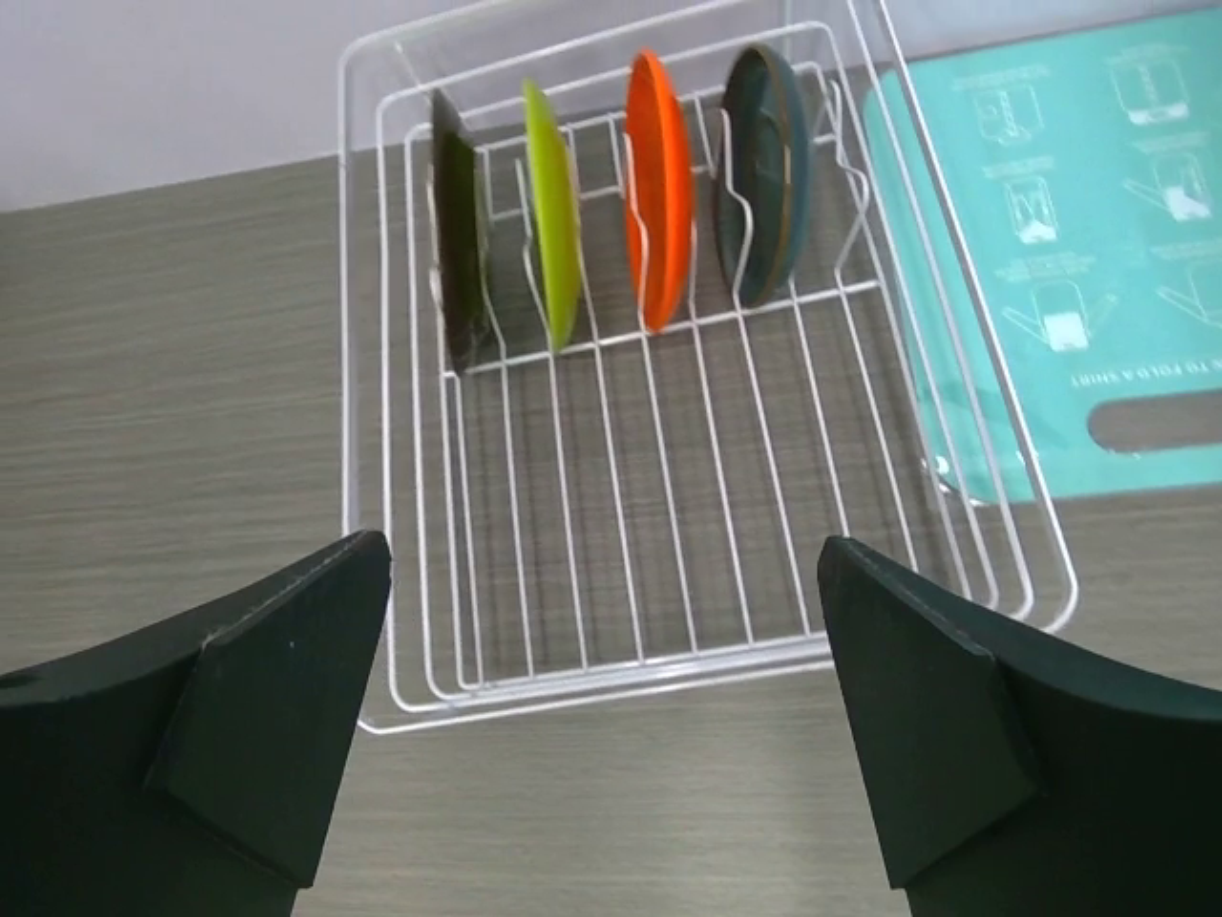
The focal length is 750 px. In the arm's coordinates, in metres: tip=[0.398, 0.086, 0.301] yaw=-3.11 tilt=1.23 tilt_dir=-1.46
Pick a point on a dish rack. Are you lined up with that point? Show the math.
Dish rack: at (611, 554)
Where the gripper would land, going straight down: (723, 664)
Error right in the image ≈ -0.062 m
Error up in the image ≈ 0.063 m
Image right, in the arm's axes = (cos(yaw), sin(yaw)) = (cos(-3.11), sin(-3.11)) = (-1.000, -0.032)
Image up, in the arm's axes = (-sin(yaw), cos(yaw)) = (0.032, -1.000)
Move = error right × image right + error up × image up = -0.062 × (-1.000, -0.032) + 0.063 × (0.032, -1.000) = (0.064, -0.061) m
Goal = tip + move = (0.398, 0.086) + (0.064, -0.061) = (0.462, 0.025) m
Distance to move = √(0.064² + (-0.061)²) = 0.088 m
Lined up (within 0.02 m)? 0.088 ≥ 0.02, so no
